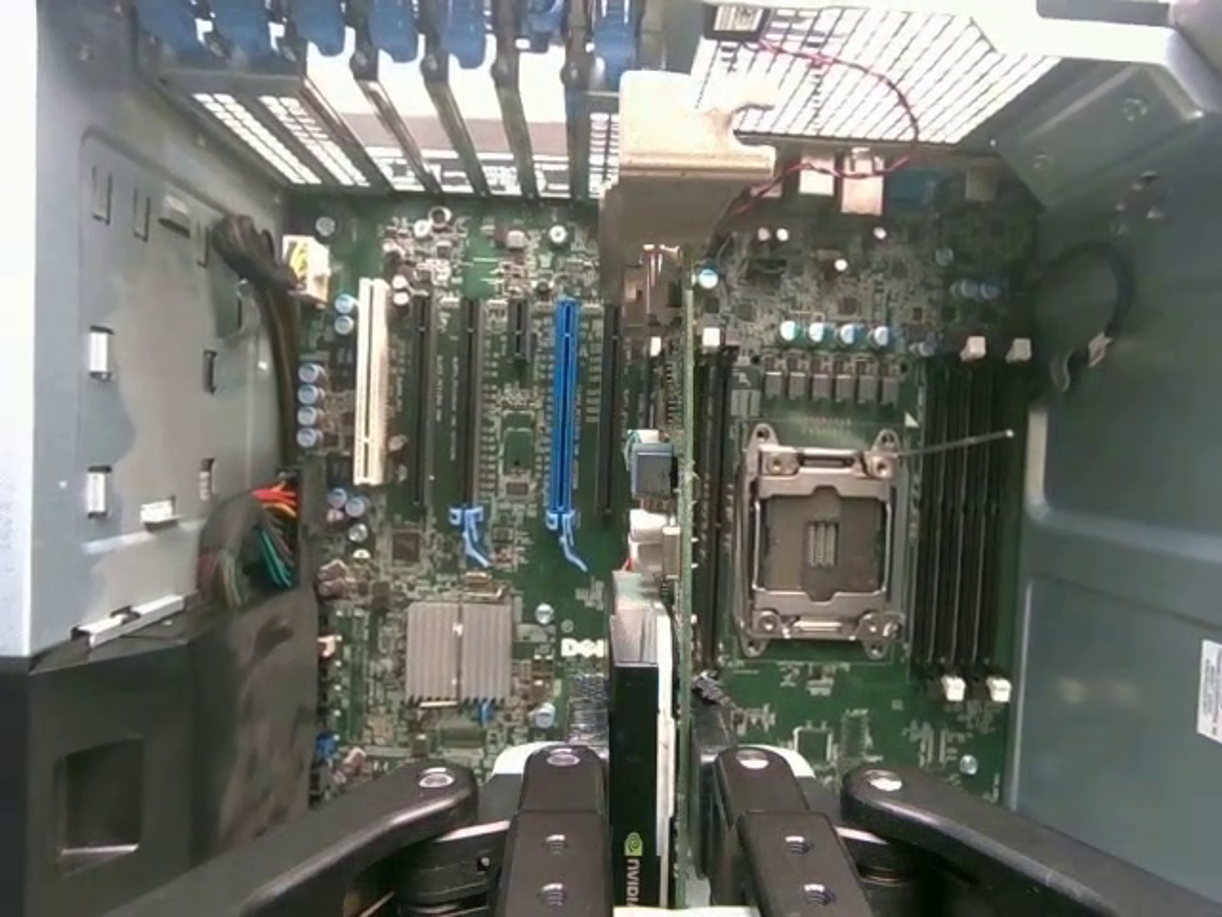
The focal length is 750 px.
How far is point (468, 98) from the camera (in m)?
0.229
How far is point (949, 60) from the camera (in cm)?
22.6
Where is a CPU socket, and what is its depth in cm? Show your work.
Position in the image: (816, 507)
Edges: (818, 638), (821, 449)
Size in the image = sqrt((821 - 818)**2 + (638 - 449)**2) = 189 px
True size ~ 8.3 cm
Depth = focal length * true size / size in the image = 750 * 8.3 / 189 = 32.9 cm
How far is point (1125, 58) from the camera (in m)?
0.196
